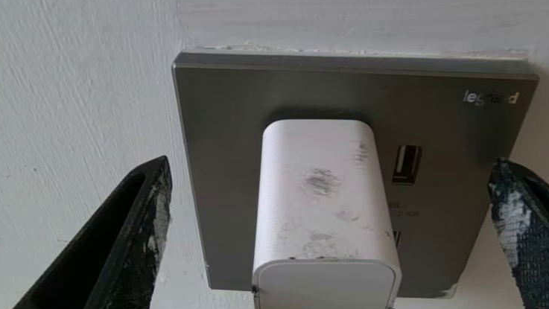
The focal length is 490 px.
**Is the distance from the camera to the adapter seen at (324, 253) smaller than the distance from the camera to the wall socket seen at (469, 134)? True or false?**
true

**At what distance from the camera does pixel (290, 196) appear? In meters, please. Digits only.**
0.095

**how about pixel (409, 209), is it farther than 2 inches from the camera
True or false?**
true

